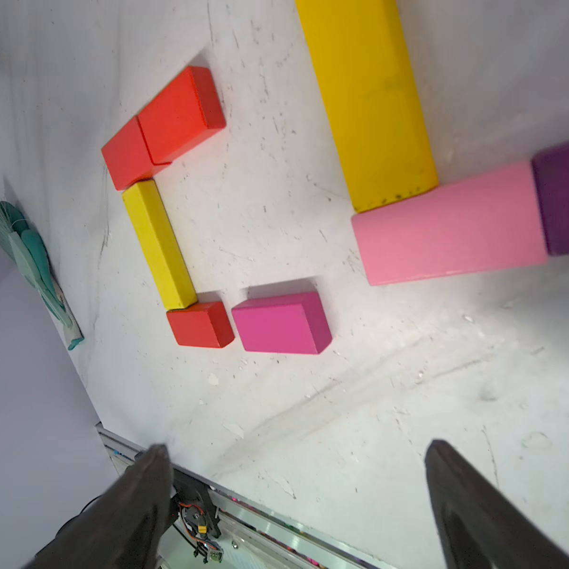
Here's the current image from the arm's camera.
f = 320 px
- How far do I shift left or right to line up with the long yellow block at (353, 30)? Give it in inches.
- Around 0.7 inches right.
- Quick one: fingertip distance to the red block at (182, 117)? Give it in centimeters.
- It measures 16.4 centimeters.
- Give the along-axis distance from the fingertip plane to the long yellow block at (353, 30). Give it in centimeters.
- Roughly 6.7 centimeters.
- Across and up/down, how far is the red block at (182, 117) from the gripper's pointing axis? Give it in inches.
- Move the gripper 2.5 inches left and 3.3 inches up.
